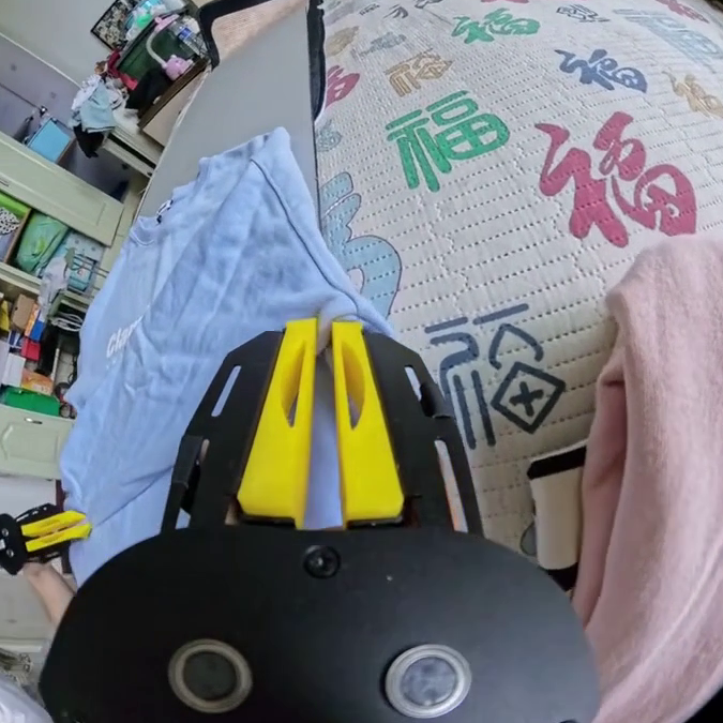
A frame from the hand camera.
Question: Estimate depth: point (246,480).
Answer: 64 millimeters

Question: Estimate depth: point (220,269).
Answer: 272 millimeters

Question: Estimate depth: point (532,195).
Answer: 175 millimeters

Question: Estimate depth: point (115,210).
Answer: 1787 millimeters

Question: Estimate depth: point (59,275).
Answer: 890 millimeters

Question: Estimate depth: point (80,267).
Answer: 1621 millimeters

